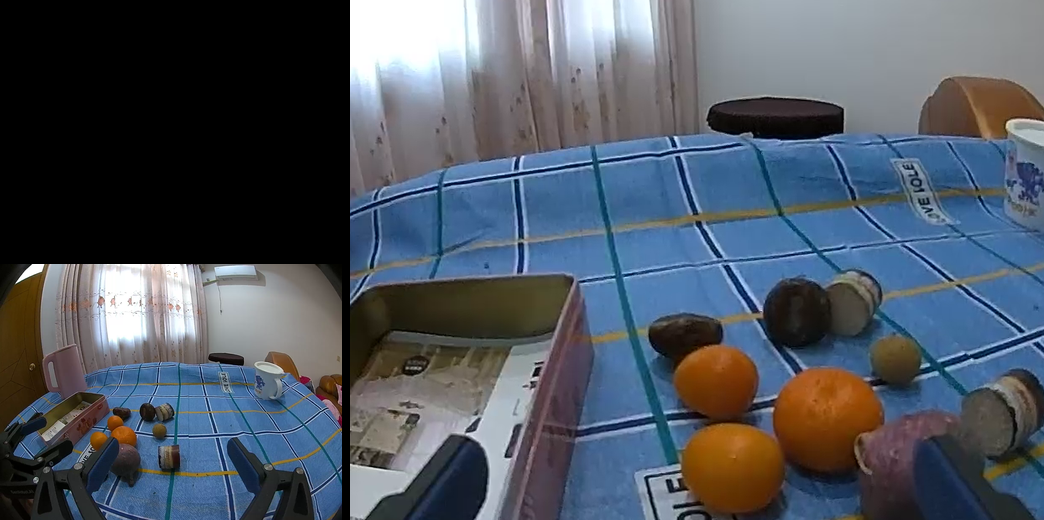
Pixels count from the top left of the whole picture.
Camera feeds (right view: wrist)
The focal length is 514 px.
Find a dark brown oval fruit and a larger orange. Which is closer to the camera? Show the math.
Dark brown oval fruit: pixel (686, 335), depth ≈ 26.3 cm
Larger orange: pixel (828, 418), depth ≈ 19.6 cm
Compare the depths: 19.6 < 26.3
Closer: larger orange
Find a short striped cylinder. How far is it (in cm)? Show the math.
Location: (853, 301)
Edges: (851, 270), (859, 335)
Apparent size = √((859 - 851)² + (335 - 270)²) = 65 px
True size ≈ 3.9 cm
Distance from the camera = focal length · true size / apparent size = 514 · 3.9 / 65 = 30.8 cm
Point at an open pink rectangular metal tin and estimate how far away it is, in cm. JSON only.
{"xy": [545, 442], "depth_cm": 18.8}
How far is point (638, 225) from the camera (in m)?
0.444
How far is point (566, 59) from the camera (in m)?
1.577
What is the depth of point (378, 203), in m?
0.437
